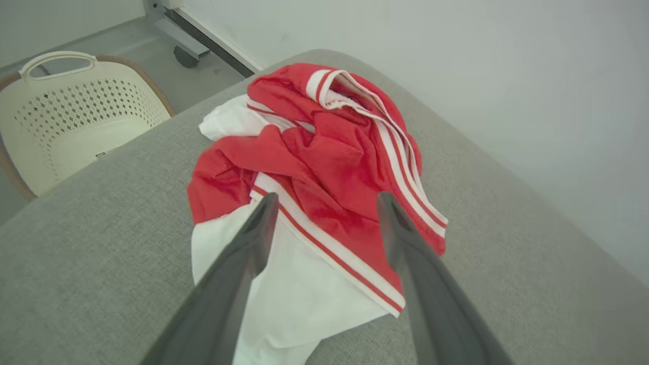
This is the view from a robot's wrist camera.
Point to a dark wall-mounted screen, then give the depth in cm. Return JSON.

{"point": null, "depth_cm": null}

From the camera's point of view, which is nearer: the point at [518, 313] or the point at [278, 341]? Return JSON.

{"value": "point at [278, 341]"}

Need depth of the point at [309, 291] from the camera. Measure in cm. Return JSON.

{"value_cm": 17.5}

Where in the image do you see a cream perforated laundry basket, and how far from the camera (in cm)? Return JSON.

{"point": [76, 116], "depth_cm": 50.2}

